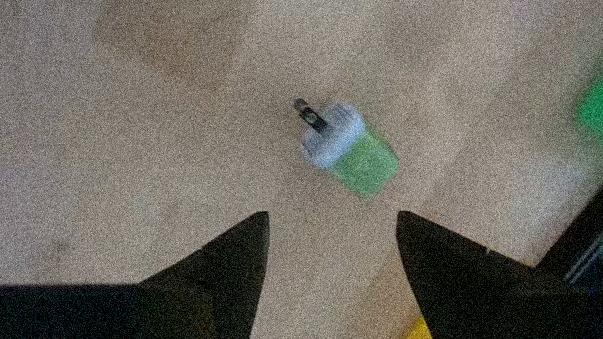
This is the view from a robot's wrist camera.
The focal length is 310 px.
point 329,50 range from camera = 5 inches
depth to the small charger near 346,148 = 5 inches
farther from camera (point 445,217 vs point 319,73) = point 445,217
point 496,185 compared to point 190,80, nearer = point 190,80
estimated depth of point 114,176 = 5 inches
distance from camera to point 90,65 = 4 inches
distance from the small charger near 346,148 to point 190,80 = 3 inches
